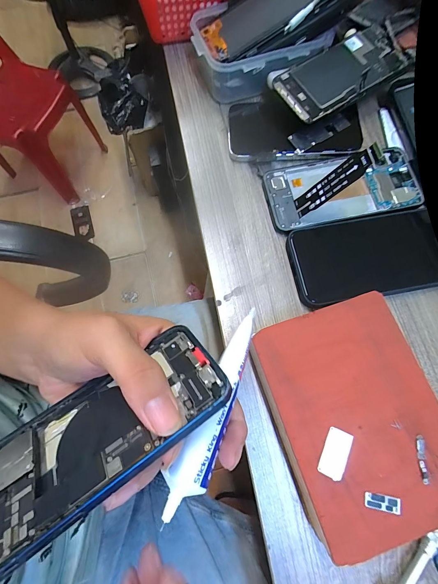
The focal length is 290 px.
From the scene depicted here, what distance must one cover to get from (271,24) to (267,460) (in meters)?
0.41

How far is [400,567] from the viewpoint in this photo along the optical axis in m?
0.21

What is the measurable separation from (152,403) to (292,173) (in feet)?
0.89

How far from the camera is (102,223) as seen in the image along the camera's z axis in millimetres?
1143

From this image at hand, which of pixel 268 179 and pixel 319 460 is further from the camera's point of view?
pixel 268 179

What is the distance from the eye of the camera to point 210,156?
1.069 ft

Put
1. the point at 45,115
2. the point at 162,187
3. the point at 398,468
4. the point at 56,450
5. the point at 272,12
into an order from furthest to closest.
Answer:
the point at 162,187, the point at 45,115, the point at 272,12, the point at 398,468, the point at 56,450

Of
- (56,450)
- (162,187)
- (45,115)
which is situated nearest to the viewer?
(56,450)

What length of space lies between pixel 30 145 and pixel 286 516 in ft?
3.84

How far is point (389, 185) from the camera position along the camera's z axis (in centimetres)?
30.1

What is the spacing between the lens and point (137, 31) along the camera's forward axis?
93.9 centimetres

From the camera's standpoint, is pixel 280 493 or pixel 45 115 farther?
pixel 45 115

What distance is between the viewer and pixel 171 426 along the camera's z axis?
140mm

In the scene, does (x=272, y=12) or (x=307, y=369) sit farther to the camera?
(x=272, y=12)

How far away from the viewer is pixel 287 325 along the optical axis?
23.1 centimetres

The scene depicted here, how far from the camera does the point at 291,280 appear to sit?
282mm

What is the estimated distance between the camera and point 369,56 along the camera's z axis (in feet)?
1.03

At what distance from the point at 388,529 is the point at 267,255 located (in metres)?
0.23

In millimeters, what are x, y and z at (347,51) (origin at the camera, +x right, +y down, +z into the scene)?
(142, -265, 317)

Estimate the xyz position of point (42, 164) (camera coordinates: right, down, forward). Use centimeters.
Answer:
(-60.8, -44.2, 99.3)

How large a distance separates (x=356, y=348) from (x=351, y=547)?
0.13 metres

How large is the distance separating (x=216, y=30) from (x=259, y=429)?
409 millimetres

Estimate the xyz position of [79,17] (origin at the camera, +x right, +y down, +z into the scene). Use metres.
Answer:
(-0.719, -1.421, 1.485)
